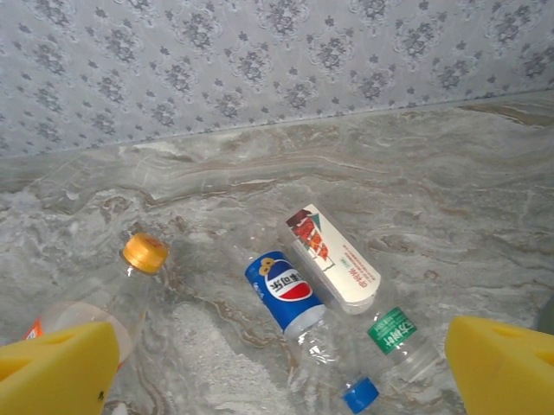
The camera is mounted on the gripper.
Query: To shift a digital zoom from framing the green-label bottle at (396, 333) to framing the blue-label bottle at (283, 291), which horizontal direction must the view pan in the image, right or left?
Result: left
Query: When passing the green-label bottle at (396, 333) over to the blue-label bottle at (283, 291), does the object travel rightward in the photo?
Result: no
